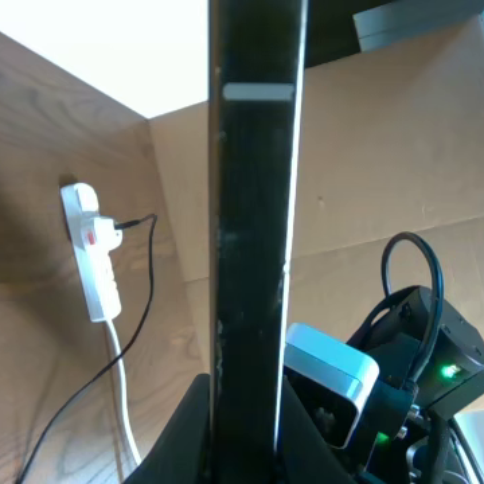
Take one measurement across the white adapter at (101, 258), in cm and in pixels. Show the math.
True span ≈ 20.7 cm
Edge pixels: (83, 183), (115, 316)
Apparent span = √((115 − 83)² + (316 − 183)²) = 137 px
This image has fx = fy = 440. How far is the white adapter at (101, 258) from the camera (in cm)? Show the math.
Depth = focal length × true span / apparent span = 440 × 20.7 / 137 = 66.5 cm
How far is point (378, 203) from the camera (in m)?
0.96
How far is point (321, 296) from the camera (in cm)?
100.8
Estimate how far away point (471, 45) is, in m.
0.91
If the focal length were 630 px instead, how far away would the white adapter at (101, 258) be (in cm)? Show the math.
Depth = focal length × true span / apparent span = 630 × 20.7 / 137 = 95.2 cm
